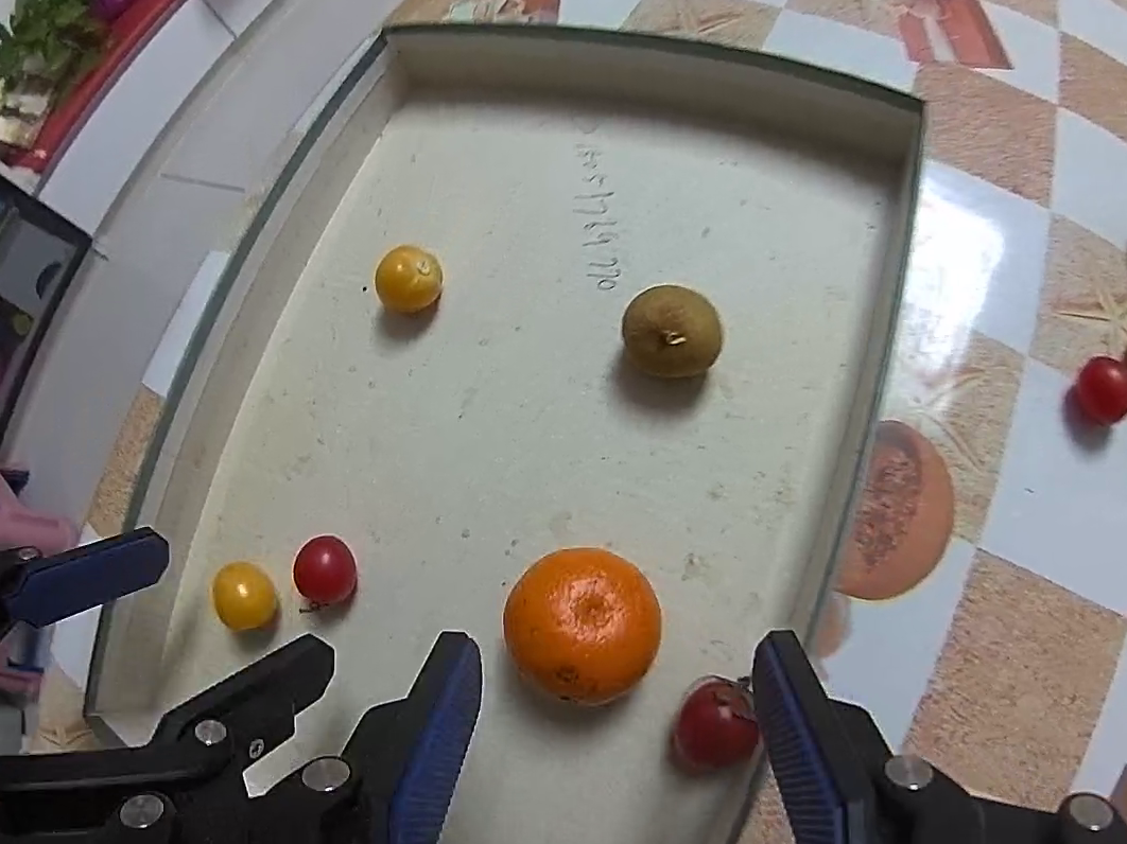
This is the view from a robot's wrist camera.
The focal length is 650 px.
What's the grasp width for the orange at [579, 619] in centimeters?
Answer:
3.9 cm
